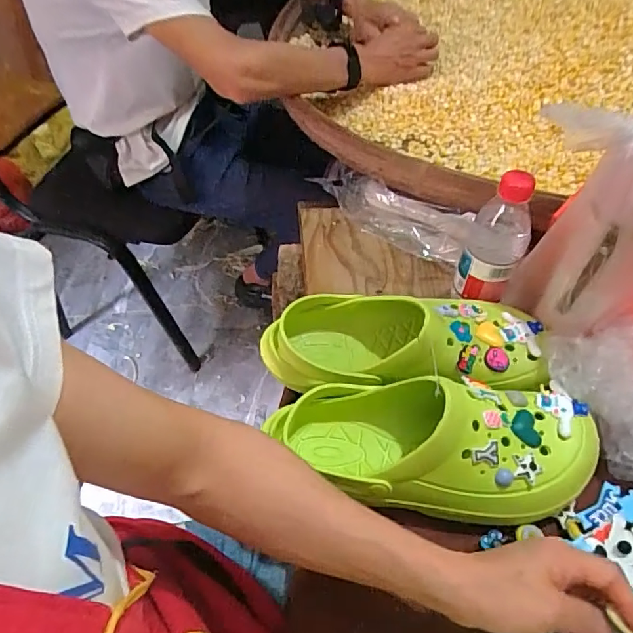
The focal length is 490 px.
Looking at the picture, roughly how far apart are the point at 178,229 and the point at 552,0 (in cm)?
88.1

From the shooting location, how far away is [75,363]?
0.905 ft

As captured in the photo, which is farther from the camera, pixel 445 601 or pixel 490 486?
pixel 490 486

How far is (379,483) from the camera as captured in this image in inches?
15.91

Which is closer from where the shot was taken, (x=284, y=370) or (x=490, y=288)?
(x=284, y=370)

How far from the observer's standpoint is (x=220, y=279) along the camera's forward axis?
1.632 metres

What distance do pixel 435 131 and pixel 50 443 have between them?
0.757 m

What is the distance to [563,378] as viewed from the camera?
45.5 cm

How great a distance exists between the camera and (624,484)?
0.458 metres

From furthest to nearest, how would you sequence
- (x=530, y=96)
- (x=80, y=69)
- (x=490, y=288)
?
(x=80, y=69)
(x=530, y=96)
(x=490, y=288)

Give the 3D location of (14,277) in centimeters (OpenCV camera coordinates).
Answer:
(-14.9, -1.9, 24.4)

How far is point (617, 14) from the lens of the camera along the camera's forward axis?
873mm

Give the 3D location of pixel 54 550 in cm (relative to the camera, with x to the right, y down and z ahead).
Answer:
(-10.5, 9.3, 19.8)

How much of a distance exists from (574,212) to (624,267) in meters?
0.064

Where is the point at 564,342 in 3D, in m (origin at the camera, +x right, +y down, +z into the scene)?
(0.236, 0.025, 0.469)

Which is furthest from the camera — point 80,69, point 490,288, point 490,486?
point 80,69

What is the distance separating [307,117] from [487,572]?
63.3cm

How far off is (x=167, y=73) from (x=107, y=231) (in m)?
0.377

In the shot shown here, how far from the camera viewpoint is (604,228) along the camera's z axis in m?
0.417

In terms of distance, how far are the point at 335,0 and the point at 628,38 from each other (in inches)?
22.38

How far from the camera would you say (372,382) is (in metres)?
0.470

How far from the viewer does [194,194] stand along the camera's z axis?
1039mm

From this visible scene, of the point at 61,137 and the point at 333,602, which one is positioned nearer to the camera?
the point at 333,602
